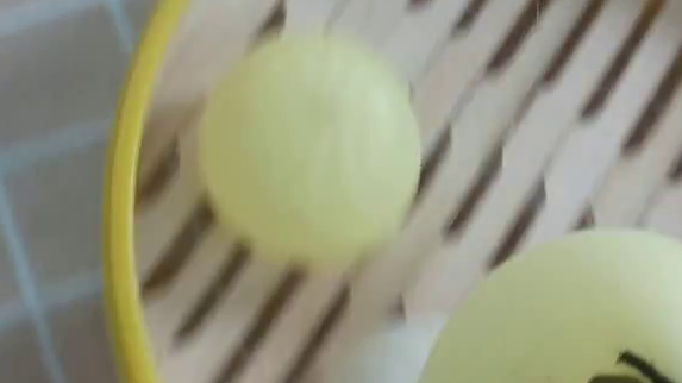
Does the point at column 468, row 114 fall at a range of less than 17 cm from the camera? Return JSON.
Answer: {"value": false}
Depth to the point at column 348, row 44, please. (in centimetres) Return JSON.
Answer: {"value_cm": 25.8}
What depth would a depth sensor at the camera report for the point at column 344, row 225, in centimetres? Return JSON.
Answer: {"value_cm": 25.6}
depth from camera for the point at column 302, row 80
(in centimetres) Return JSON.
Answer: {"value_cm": 24.9}
